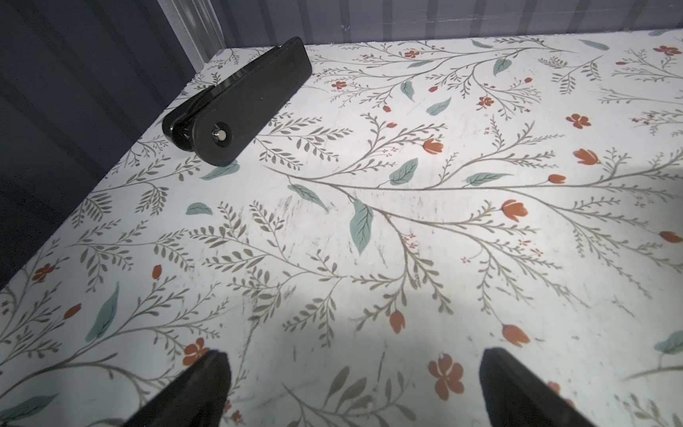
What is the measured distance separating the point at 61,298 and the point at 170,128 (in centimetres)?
13.3

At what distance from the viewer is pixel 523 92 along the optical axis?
233mm

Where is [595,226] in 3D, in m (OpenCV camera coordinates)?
(0.152, 0.007, 0.153)

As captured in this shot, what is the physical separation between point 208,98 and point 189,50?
21.7 cm

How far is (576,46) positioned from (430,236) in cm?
27.2

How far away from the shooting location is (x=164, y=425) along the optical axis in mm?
67

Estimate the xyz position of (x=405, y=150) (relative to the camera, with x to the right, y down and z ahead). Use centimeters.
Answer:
(5.2, -4.8, 21.3)

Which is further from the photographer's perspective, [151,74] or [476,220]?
[151,74]

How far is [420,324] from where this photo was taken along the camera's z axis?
138 mm

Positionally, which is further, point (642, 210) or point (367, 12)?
point (367, 12)

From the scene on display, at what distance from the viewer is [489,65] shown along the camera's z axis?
0.26m

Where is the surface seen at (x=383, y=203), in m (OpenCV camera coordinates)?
(0.030, -0.006, 0.186)

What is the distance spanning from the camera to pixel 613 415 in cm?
10.7

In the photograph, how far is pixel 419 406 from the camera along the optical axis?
11.9 centimetres

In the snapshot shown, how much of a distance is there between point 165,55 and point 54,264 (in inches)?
11.17

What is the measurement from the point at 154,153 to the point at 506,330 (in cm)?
30.3

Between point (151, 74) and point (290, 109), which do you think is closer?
point (290, 109)

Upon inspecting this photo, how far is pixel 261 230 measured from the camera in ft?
0.61

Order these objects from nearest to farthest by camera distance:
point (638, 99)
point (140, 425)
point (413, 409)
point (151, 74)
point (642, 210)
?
point (140, 425)
point (413, 409)
point (642, 210)
point (638, 99)
point (151, 74)

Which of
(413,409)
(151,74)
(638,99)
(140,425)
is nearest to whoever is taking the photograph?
(140,425)

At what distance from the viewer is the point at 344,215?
18.5 centimetres

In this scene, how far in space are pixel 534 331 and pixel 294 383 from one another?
121 millimetres

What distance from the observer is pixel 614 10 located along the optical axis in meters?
0.29
